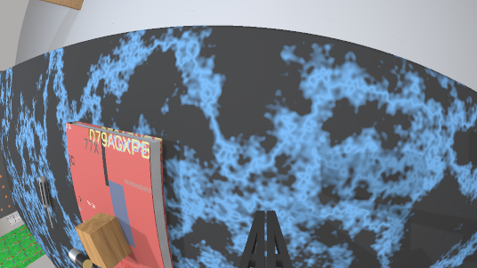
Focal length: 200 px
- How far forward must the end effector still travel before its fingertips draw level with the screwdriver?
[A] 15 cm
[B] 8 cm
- B
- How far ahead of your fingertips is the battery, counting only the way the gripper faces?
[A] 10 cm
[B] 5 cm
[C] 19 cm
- B
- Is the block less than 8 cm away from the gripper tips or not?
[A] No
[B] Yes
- A
